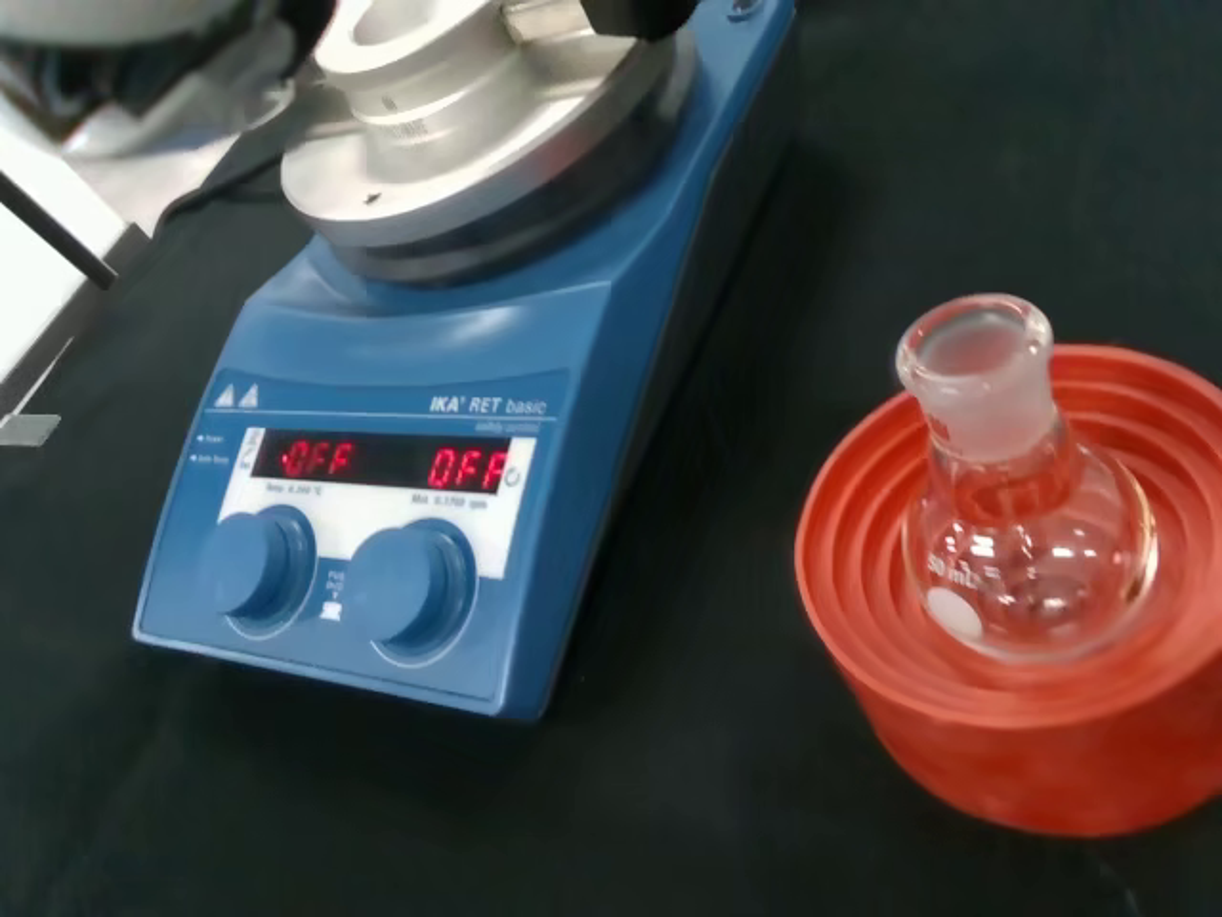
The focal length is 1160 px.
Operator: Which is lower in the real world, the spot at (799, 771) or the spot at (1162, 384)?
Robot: the spot at (799, 771)
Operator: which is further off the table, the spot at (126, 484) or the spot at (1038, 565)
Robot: the spot at (1038, 565)
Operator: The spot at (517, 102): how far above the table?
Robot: 9.3 cm
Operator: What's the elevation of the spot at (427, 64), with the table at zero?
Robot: 11.3 cm
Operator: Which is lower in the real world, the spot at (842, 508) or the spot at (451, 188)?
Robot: the spot at (842, 508)
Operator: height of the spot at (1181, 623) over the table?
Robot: 3.7 cm
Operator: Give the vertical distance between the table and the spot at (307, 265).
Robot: 6.1 cm
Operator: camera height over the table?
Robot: 24.9 cm
